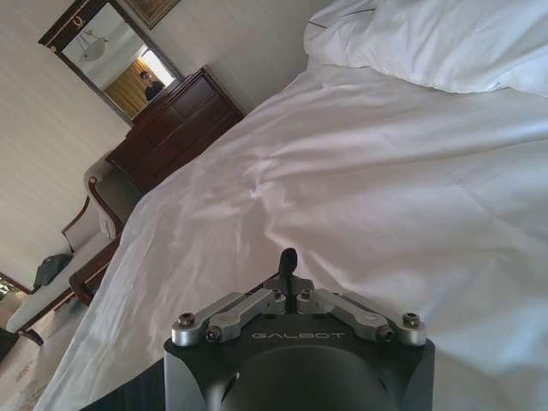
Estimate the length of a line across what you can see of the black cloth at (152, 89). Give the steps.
True size ≈ 20.2 cm
Edge pixels: (145, 97), (160, 82)
Apparent size = √((160 - 145)² + (97 - 82)²) = 21 px
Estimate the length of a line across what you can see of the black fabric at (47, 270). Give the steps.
True size ≈ 46.2 cm
Edge pixels: (33, 286), (63, 254)
Apparent size = √((63 - 33)² + (286 - 254)²) = 44 px
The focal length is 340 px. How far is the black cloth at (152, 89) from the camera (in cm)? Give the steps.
Distance from the camera = focal length × true size / apparent size = 340 × 20.2 / 21 = 327.0 cm
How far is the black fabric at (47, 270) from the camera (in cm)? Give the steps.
Distance from the camera = focal length × true size / apparent size = 340 × 46.2 / 44 = 357.0 cm
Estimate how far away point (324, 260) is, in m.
0.439
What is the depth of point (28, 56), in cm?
289.8
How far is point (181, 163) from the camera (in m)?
2.970
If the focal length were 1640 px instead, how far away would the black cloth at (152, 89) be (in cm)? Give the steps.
Distance from the camera = focal length × true size / apparent size = 1640 × 20.2 / 21 = 1577.5 cm
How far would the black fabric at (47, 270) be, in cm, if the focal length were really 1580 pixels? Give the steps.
Distance from the camera = focal length × true size / apparent size = 1580 × 46.2 / 44 = 1659.0 cm
